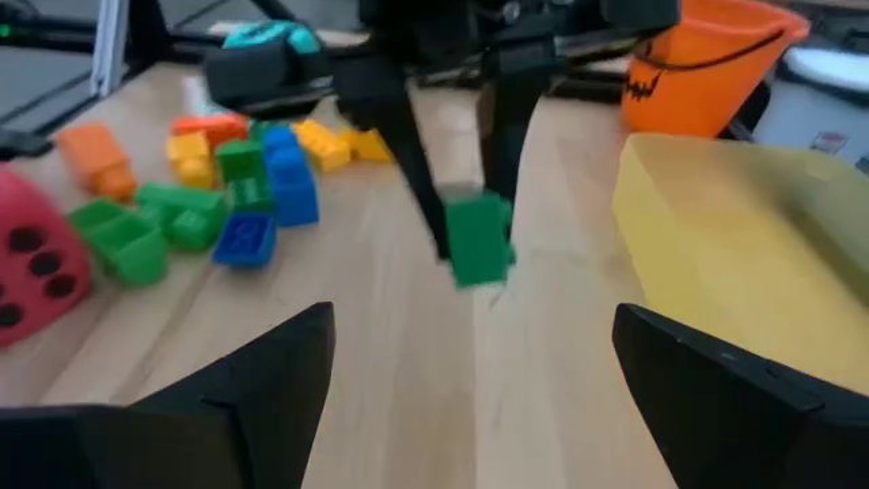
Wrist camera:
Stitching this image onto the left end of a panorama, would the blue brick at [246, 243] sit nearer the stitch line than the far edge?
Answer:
No
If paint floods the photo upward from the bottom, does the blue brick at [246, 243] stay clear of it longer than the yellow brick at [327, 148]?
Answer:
No
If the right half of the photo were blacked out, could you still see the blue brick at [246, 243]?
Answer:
Yes
